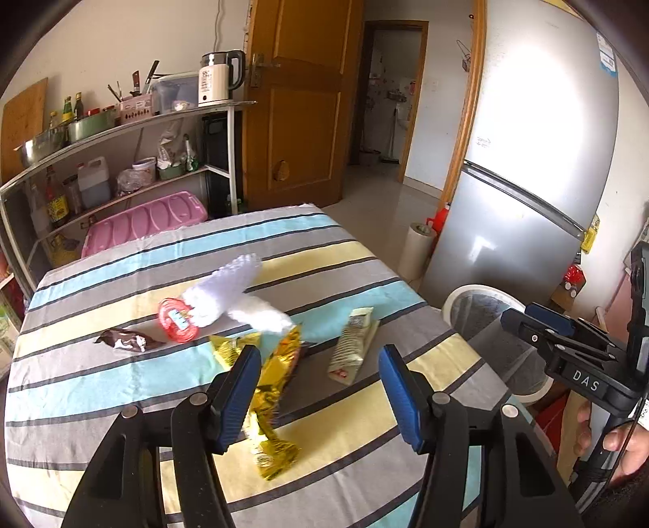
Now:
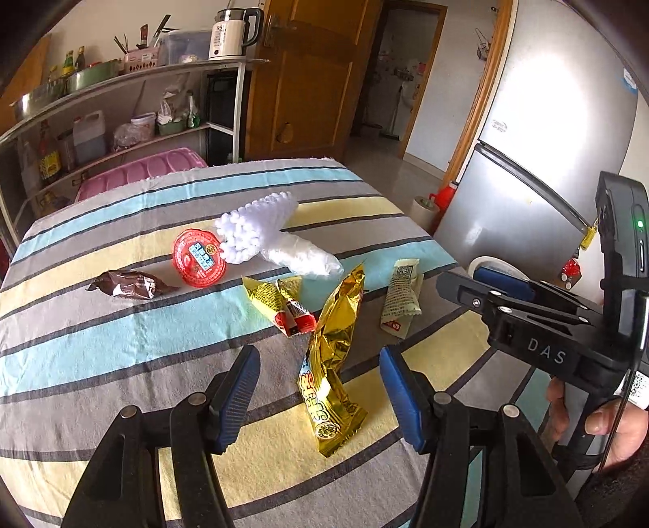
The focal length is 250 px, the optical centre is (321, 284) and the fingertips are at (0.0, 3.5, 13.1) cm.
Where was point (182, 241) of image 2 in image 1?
[163, 307]
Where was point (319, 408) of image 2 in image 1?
[253, 443]
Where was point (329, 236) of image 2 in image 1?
[292, 291]
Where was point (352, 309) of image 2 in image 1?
[283, 366]
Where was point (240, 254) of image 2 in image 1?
[205, 318]
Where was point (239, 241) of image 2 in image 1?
[202, 309]
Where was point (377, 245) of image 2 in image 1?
[337, 295]
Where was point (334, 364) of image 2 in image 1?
[262, 411]
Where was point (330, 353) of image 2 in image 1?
[259, 403]
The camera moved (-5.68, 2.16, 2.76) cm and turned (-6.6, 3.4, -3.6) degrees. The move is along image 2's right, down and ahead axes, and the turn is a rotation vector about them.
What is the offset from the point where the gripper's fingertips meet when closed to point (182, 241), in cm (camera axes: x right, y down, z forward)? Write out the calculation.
In image 1: (163, 307)
Lens distortion: too large to triangulate
Depth ≈ 16.3 cm
Right of the camera ≈ -10.4 cm
Down from the camera ≈ -3.2 cm
From the fingertips = (right, down, depth) - fingertips = (-10.4, -3.2, 16.3) - (0.0, 3.5, 13.1) = (-10.4, -6.7, 3.2) cm
Between the fingers? no
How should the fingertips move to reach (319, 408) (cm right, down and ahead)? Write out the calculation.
In image 1: (253, 443)
Lens distortion: too large to triangulate
Depth ≈ 11.4 cm
Right of the camera ≈ -0.1 cm
Down from the camera ≈ 6.2 cm
From the fingertips = (right, down, depth) - fingertips = (-0.1, 6.2, 11.4) - (0.0, 3.5, 13.1) = (-0.1, 2.7, -1.7) cm
Between the fingers? no
